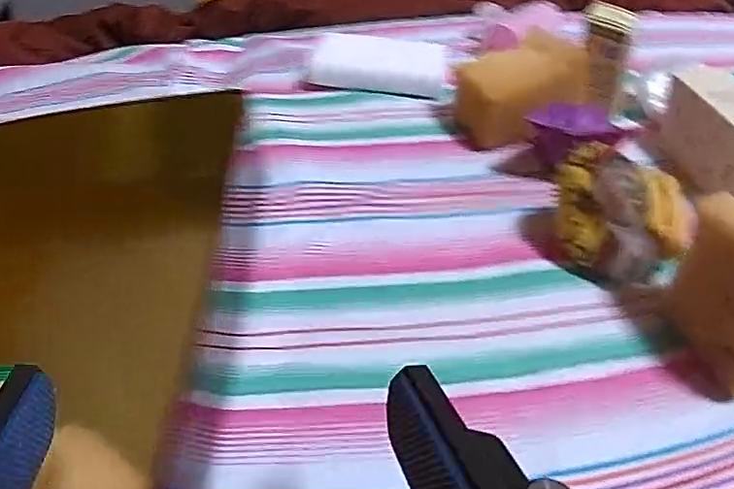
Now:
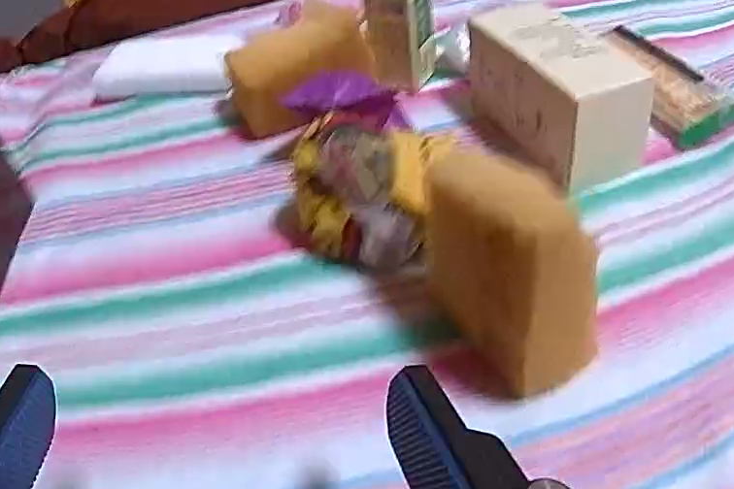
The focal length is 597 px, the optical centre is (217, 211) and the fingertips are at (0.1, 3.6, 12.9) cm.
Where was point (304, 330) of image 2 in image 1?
[561, 329]
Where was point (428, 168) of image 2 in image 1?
[679, 201]
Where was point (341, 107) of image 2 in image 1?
[583, 135]
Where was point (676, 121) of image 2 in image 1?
out of view
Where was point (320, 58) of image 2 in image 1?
[549, 86]
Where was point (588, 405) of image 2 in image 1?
out of view
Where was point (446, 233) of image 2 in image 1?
[700, 258]
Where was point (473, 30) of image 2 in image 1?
[677, 84]
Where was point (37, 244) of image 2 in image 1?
[282, 224]
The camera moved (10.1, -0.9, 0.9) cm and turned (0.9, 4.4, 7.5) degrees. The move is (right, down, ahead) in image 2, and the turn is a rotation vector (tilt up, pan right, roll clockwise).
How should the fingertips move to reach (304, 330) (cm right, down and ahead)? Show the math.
In image 1: (561, 329)
Lens distortion: too large to triangulate
Estimated depth ≈ 21.7 cm
Right of the camera = (x - centre x) * depth / focal length = (304 - 217) * 21.7 / 597 = 3.2 cm
Down from the camera = (y - centre y) * depth / focal length = (330 - 211) * 21.7 / 597 = 4.3 cm
From the fingertips = (right, down, depth) - fingertips = (3.2, 4.3, 21.7) - (0.1, 3.6, 12.9) = (3.1, 0.7, 8.8) cm
Would the fingertips close on that exact spot? no
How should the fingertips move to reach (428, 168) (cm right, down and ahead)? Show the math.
In image 1: (679, 201)
Lens distortion: too large to triangulate
Estimated depth ≈ 17.7 cm
Right of the camera ≈ 6.6 cm
Down from the camera ≈ -1.3 cm
From the fingertips = (right, down, depth) - fingertips = (6.6, -1.3, 17.7) - (0.1, 3.6, 12.9) = (6.5, -4.9, 4.8) cm
Would the fingertips close on that exact spot? no
